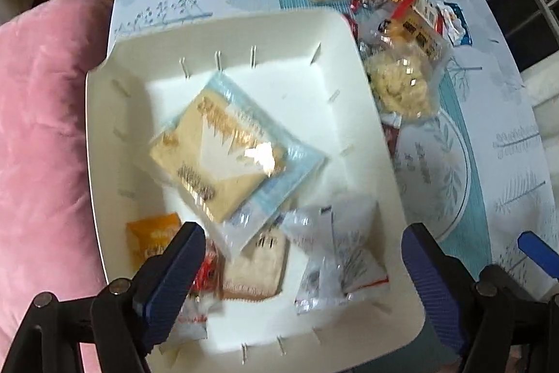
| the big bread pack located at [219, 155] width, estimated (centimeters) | 13.2 |
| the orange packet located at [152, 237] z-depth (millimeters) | 236 |
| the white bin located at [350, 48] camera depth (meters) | 0.259 |
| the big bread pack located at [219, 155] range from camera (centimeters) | 26.3 |
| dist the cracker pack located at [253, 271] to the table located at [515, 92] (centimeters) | 49.0 |
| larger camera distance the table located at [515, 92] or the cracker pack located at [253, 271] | table |
